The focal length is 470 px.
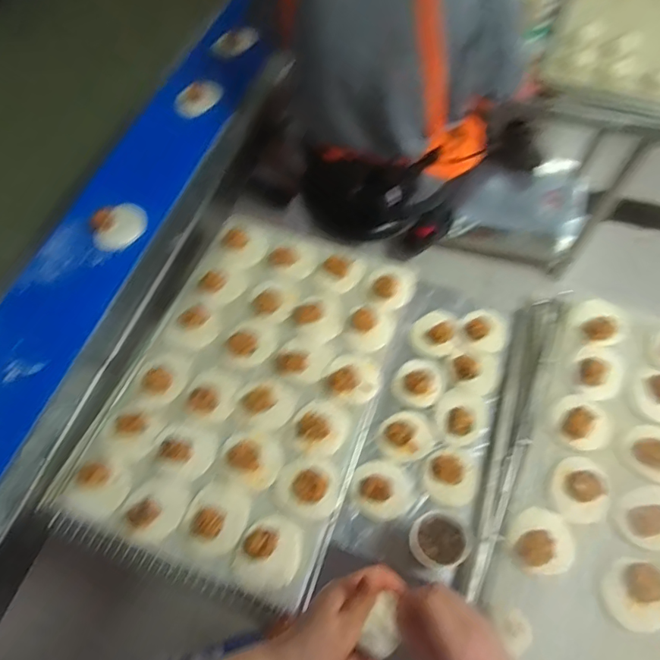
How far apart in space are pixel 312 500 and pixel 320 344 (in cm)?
25.4

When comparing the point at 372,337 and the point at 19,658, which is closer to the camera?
the point at 372,337

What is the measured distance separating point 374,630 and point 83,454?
55.3 centimetres

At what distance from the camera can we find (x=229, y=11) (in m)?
1.244

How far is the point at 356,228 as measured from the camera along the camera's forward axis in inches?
45.19

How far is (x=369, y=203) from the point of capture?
106.7cm

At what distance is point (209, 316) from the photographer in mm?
843

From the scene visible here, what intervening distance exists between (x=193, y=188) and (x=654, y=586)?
1.014m

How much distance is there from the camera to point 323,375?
787mm

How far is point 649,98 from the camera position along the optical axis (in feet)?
3.492

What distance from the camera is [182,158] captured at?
1.069m

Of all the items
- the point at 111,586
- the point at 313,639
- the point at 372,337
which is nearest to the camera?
the point at 313,639

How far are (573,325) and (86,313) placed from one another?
852mm

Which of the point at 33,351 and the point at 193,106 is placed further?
the point at 193,106

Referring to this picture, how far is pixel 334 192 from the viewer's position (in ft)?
3.530

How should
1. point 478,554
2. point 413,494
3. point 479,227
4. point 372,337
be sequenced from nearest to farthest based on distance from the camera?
point 478,554, point 413,494, point 372,337, point 479,227

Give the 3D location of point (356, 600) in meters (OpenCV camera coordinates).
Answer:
(0.023, 0.238, 0.416)

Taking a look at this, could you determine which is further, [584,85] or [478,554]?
[584,85]

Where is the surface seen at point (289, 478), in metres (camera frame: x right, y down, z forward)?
(-0.061, 0.223, 0.714)

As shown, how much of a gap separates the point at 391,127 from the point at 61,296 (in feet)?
2.285

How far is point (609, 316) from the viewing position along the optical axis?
792mm

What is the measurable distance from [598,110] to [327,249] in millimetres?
760

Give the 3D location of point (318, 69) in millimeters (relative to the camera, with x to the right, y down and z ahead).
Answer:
(-22, -490, 891)
